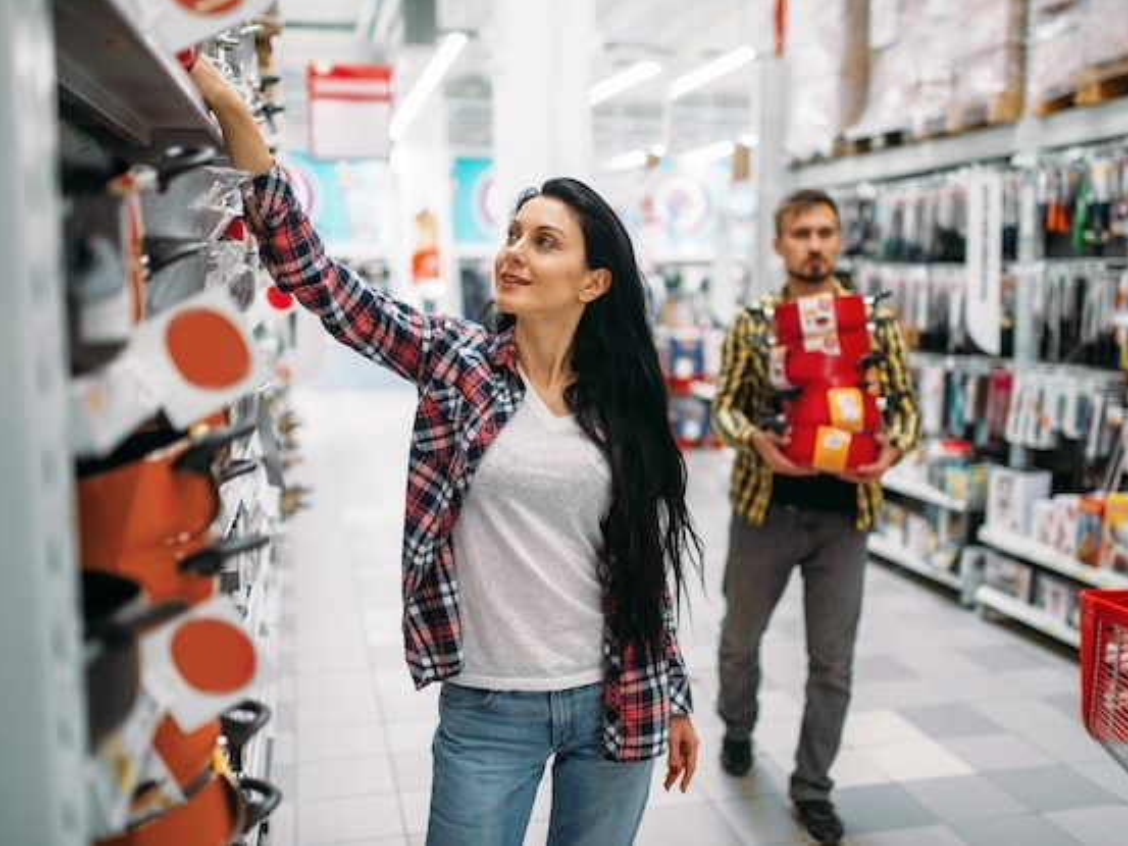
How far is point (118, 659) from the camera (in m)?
0.946
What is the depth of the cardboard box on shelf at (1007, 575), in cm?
569.5
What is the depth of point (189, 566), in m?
1.127
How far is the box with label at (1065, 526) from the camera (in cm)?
520.7
